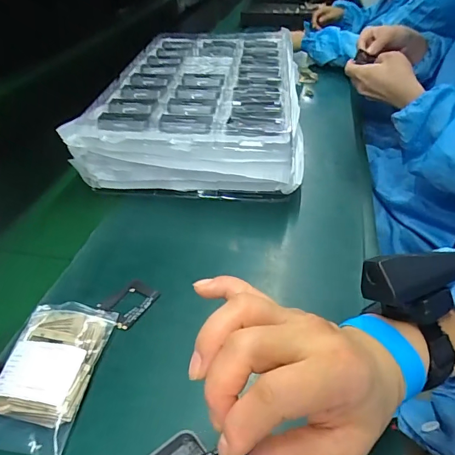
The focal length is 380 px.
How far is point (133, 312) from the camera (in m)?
0.403
